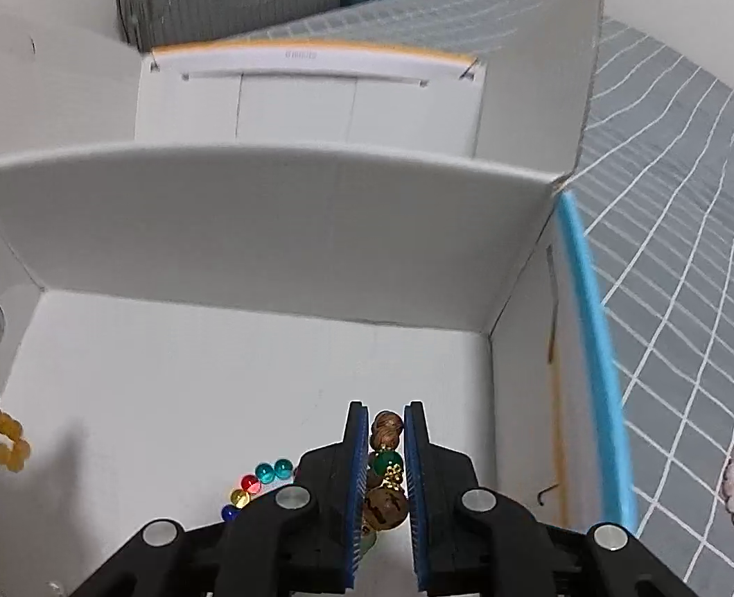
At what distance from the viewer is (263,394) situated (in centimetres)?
22.4

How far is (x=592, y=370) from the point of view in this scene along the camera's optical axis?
11.5cm

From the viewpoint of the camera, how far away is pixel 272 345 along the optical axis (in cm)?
24.1

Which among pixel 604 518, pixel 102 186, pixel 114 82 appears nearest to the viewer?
pixel 604 518

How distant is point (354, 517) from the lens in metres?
0.074

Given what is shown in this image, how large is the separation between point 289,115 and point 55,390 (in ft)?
0.974

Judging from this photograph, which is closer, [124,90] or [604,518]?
[604,518]

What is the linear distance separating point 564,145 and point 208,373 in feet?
0.707

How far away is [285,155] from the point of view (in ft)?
0.526

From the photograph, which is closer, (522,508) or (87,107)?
(522,508)

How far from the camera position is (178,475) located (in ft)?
0.640

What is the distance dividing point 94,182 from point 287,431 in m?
0.162

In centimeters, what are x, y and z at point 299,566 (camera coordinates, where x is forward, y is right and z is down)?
(6.2, -1.2, 4.6)

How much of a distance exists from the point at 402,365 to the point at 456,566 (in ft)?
0.577

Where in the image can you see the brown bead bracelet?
(387, 471)

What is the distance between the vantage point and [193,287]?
9.39 inches

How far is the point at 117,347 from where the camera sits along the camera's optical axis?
235mm

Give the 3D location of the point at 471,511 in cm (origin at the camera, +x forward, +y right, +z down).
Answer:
(7.1, 1.9, 4.0)
